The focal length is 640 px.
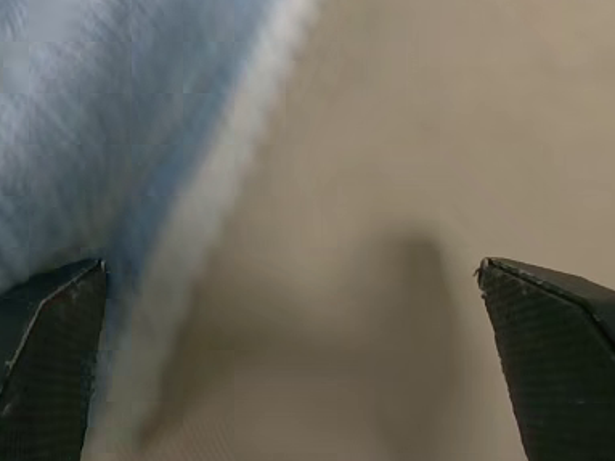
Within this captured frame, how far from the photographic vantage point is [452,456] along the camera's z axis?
0.10 metres

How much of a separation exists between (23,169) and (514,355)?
0.07m

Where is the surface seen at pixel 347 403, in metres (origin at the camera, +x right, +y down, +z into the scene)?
(0.006, 0.028, 0.105)

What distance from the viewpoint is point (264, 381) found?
0.10 m

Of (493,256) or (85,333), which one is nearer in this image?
(85,333)

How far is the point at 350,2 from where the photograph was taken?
128 mm

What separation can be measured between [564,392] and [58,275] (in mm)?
66

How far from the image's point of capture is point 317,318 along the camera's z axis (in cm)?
10.8

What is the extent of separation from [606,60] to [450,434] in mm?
87

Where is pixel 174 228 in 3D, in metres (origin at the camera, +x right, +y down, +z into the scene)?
(-0.022, 0.000, 0.104)

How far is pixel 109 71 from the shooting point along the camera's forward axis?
9.4 cm

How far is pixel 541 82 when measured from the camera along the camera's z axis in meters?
0.14

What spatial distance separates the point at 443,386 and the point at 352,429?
0.02 m

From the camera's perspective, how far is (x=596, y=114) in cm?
13.6

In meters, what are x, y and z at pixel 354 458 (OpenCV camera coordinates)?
(0.007, 0.036, 0.102)

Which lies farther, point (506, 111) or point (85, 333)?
point (506, 111)

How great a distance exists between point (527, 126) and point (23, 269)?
9.9 cm

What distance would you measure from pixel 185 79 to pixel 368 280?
0.05 m

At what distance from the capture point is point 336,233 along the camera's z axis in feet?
0.37

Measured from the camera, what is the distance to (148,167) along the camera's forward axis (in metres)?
0.10

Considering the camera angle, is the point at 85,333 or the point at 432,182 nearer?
the point at 85,333
